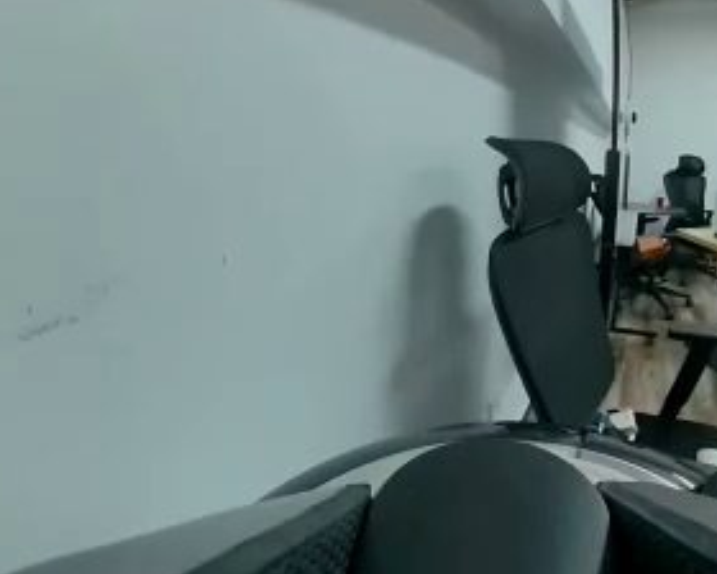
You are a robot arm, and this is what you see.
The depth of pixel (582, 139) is 194 cm.
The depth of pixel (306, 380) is 50 cm.
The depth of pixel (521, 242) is 58 cm.
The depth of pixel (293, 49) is 43 cm.
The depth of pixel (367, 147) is 55 cm.
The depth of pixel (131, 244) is 33 cm.
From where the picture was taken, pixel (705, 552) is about 5 cm away.
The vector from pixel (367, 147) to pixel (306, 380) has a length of 33 cm.
